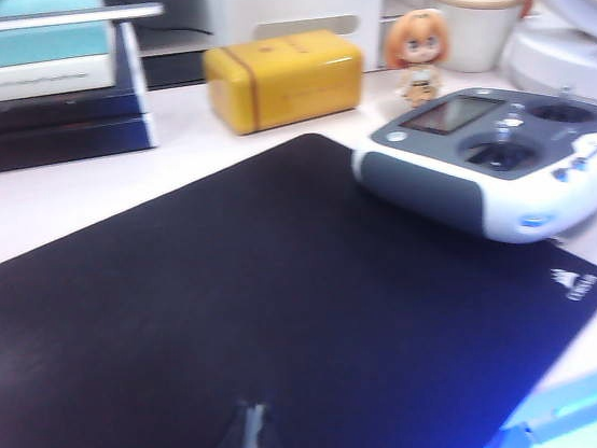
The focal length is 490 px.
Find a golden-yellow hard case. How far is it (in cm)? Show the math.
Location: (283, 79)
Endpoints: (209, 95), (363, 65)
Span in pixels = sqrt((363 - 209)**2 + (95 - 65)**2) = 157 px
Real span ~ 15.4 cm
Depth = focal length * real span / span in pixels = 490 * 15.4 / 157 = 48.1 cm
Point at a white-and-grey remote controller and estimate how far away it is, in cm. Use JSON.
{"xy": [497, 164], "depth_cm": 30.3}
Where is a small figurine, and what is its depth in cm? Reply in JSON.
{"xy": [421, 49], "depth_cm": 42.9}
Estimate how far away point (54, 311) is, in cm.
28.1
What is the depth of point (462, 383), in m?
0.241
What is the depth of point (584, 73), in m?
0.459
